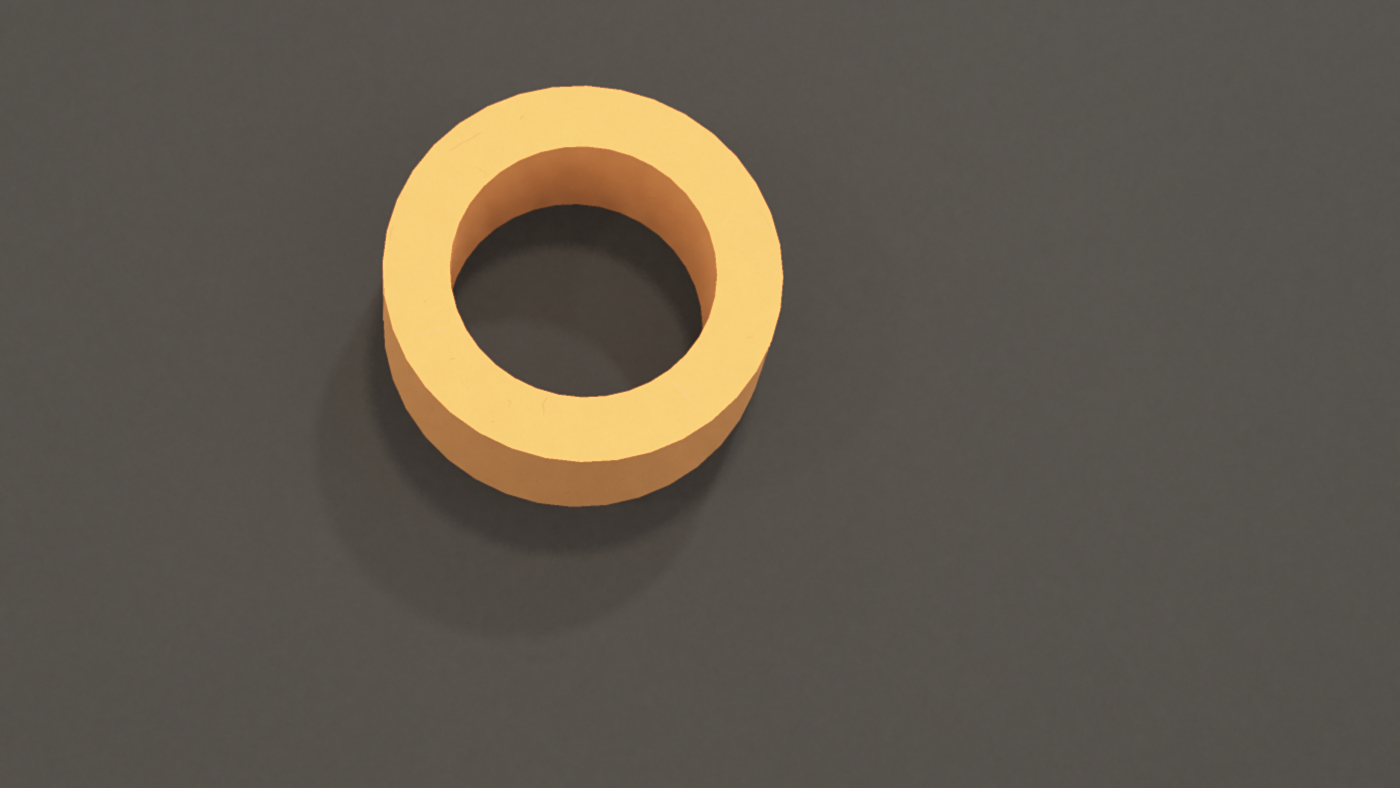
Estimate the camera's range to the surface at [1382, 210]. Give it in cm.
40.9

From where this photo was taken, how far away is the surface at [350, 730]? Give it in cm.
37.6

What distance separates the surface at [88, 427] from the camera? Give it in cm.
38.4

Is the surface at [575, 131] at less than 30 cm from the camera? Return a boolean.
False

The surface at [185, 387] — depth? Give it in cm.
38.7

